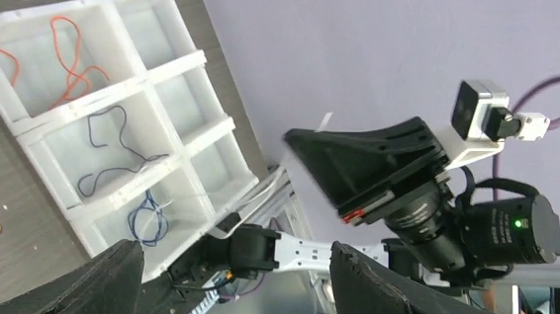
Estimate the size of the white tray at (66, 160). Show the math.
True size ≈ 36.1 cm
Edge pixels: (57, 4), (201, 233)
Size in the image = √((201 − 57)² + (233 − 4)²) = 271 px
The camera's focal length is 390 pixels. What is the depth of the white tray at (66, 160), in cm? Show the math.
Depth = focal length × true size / size in the image = 390 × 36.1 / 271 = 52.0 cm
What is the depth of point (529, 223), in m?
0.301
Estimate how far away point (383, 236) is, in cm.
88.5
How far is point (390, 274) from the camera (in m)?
0.106
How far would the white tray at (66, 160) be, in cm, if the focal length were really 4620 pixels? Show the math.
Depth = focal length × true size / size in the image = 4620 × 36.1 / 271 = 615.4 cm
